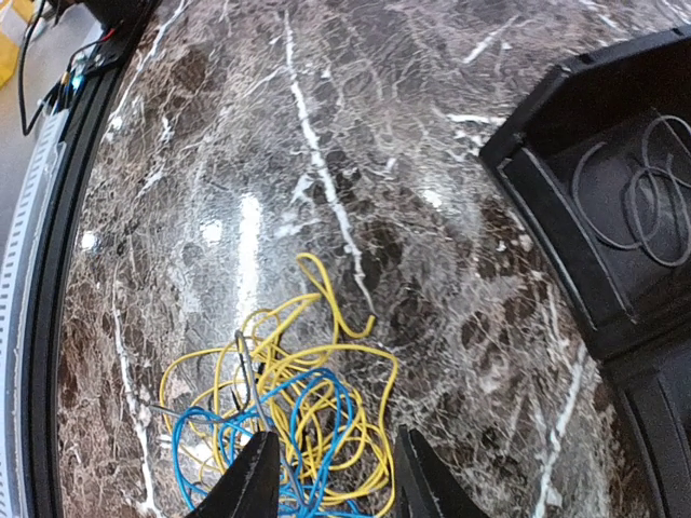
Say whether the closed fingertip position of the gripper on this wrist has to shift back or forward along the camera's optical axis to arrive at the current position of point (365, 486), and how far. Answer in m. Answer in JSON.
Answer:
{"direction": "forward", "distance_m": 0.070}

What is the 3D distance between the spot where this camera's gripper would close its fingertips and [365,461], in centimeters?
9.3

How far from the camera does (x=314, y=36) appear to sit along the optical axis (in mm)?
266

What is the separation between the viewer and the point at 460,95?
22.1cm

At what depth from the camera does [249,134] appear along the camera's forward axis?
0.246 meters

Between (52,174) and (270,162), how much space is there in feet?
0.810

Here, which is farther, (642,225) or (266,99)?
(266,99)

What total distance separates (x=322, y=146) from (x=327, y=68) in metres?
0.073

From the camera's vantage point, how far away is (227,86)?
267 millimetres

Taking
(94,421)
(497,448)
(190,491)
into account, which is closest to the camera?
(497,448)

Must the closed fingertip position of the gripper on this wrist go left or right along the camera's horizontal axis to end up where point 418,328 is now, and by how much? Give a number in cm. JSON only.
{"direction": "right", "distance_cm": 4.2}

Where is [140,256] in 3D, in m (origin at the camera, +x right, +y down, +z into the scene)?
(-0.136, -0.003, 0.235)

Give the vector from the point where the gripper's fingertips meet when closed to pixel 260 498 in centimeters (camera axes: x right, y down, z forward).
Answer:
(-1.5, -0.4, -3.1)

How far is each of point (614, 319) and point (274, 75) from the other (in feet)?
0.893

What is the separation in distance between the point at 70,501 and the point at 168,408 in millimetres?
139

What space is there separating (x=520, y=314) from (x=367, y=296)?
0.271 feet

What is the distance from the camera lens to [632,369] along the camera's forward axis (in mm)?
118

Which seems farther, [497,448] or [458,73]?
[458,73]

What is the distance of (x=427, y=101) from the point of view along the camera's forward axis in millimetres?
225

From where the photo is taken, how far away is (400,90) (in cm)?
23.2

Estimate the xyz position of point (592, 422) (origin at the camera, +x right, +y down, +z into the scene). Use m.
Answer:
(0.135, 0.085, 0.149)

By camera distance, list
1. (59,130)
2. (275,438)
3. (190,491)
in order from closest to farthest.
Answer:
(275,438)
(190,491)
(59,130)

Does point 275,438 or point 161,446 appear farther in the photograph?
point 161,446

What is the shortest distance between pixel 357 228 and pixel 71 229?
9.66 inches

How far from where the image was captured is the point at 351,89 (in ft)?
0.787

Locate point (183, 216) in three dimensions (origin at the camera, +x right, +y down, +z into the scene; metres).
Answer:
(-0.104, -0.030, 0.237)

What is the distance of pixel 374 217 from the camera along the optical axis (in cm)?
20.8
